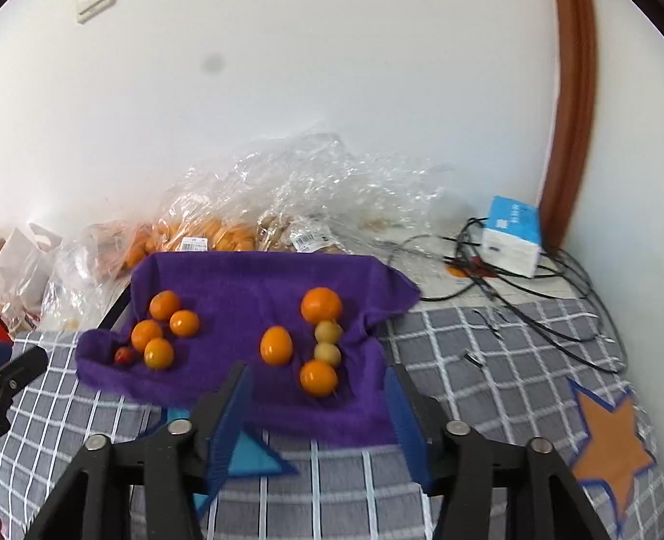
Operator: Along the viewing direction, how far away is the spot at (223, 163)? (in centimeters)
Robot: The spot at (223, 163) sits about 41.5 centimeters away.
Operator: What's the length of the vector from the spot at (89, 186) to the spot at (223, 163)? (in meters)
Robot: Straight line: 0.329 meters.
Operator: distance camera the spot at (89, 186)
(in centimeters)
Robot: It's about 44.3 centimeters away.
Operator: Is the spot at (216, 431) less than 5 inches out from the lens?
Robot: Yes.
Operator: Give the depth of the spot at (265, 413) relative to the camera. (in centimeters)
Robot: About 21.0 centimeters.
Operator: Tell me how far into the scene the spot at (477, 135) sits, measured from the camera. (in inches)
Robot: Maybe 16.7 inches.
